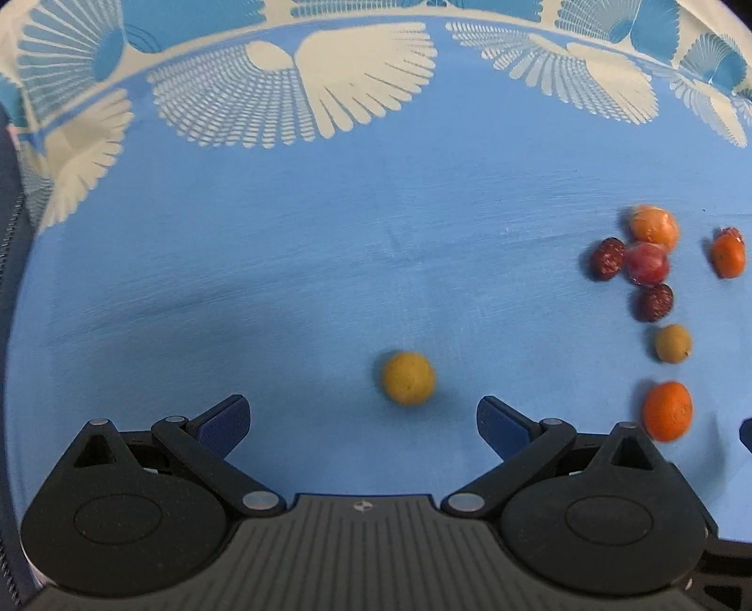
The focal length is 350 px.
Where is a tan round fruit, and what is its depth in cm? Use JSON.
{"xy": [408, 379], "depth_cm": 15.4}
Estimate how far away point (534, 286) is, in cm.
17.1
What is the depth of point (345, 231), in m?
0.185
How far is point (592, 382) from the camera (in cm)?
15.3
